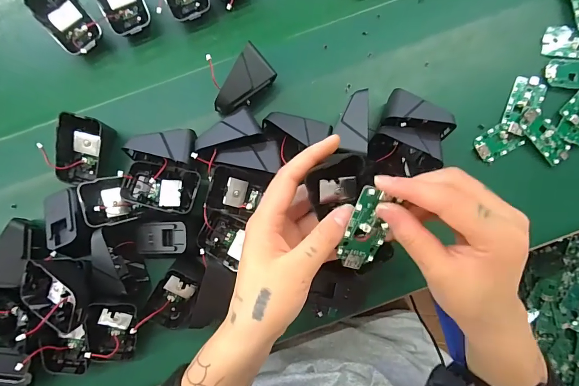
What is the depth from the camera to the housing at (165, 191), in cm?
33.2
